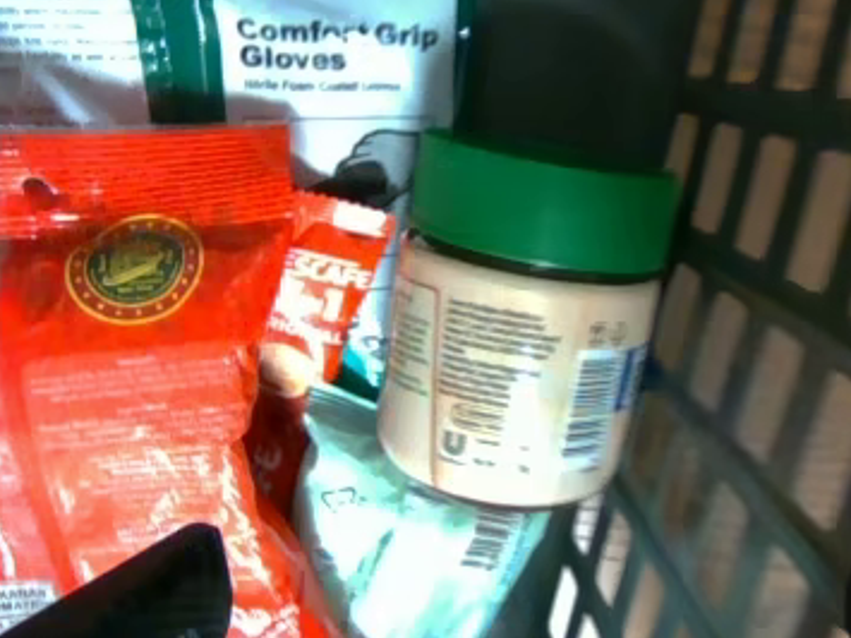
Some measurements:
TCP to the red bag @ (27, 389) along tool axis ... 76 mm.
forward TCP travel left to the jar ... 85 mm.
sideways offset of the jar from fingertips ... 3 mm left.
